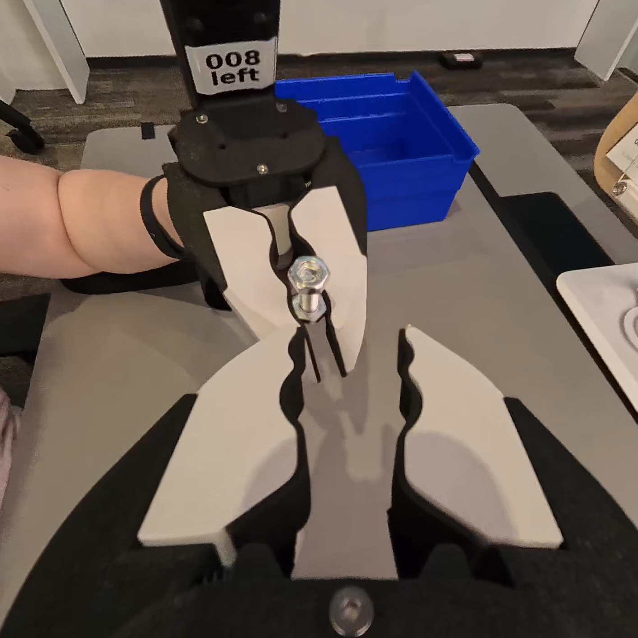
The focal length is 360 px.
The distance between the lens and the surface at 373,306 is 0.428 meters.
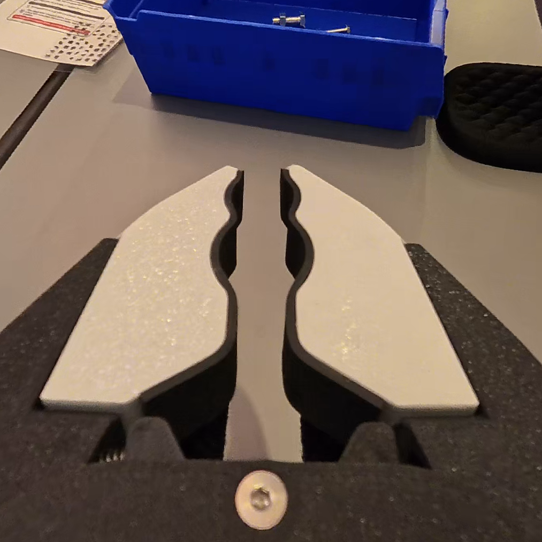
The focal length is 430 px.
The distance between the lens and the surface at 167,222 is 0.100 meters.
